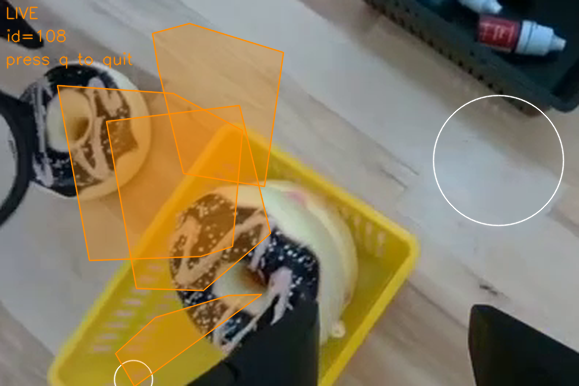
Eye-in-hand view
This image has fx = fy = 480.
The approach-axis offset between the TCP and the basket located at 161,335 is 0.138 metres.
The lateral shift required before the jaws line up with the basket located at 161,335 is 0.119 metres left.
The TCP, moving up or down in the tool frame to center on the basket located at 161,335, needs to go 0.089 metres down.
